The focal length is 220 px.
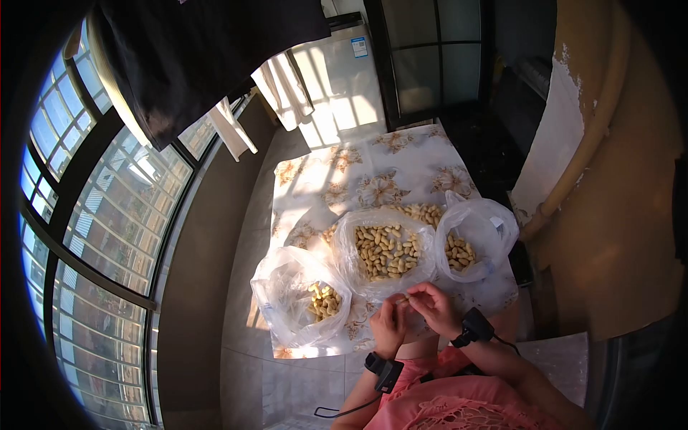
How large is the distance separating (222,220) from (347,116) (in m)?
0.959

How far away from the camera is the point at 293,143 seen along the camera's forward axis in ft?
5.445

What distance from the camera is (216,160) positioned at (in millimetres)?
1165

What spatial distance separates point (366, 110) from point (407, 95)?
285 millimetres

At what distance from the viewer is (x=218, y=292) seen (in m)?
1.017

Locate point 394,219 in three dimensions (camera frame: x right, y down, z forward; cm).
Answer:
(7.5, 1.8, 42.6)

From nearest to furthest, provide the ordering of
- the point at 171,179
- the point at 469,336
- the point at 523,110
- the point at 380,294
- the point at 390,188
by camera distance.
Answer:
the point at 469,336, the point at 380,294, the point at 390,188, the point at 171,179, the point at 523,110

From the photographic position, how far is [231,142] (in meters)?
0.917

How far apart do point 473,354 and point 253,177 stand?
1.668 m

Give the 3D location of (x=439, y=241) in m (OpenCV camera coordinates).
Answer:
(0.167, 0.062, 0.416)

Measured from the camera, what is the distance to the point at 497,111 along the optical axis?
1346mm

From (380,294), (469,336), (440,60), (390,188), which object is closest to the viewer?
(469,336)

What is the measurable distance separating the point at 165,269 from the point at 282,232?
78.8 centimetres

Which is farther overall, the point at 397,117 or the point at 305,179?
the point at 397,117

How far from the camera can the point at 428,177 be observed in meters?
0.596

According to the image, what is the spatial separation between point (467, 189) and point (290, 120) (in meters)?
0.932

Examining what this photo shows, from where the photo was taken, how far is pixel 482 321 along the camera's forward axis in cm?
31.2

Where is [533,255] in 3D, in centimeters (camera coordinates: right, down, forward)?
(73.6, 18.5, 67.7)

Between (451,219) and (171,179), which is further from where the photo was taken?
(171,179)

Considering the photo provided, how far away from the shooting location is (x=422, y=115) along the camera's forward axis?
4.445 ft

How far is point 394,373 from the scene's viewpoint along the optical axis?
0.302m

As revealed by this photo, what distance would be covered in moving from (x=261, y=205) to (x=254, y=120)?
0.737 metres

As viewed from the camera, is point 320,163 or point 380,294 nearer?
point 380,294
